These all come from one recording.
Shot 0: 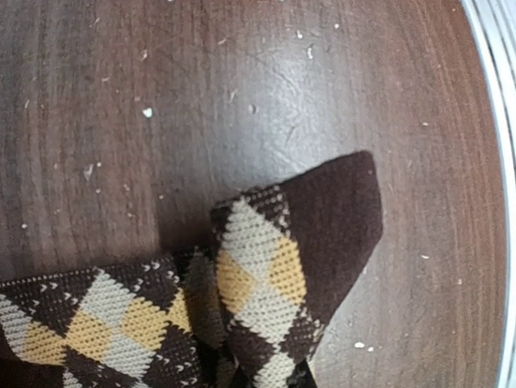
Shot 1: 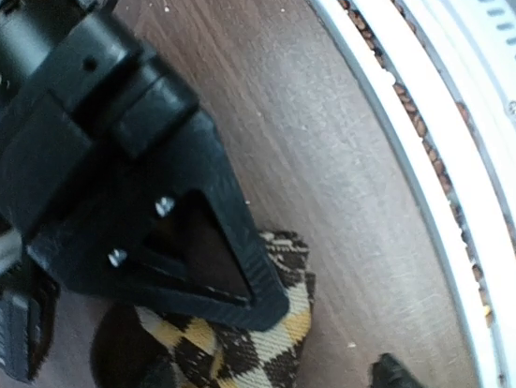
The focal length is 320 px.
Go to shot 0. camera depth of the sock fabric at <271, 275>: 74 millimetres.
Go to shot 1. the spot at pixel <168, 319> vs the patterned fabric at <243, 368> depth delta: 20 millimetres.
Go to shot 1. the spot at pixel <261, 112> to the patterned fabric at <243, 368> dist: 112 millimetres.
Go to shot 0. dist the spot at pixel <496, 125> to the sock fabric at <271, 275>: 186 millimetres.
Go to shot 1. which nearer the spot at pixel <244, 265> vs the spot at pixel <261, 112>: The spot at pixel <244, 265>.
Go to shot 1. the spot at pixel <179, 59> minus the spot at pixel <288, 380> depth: 48 millimetres.
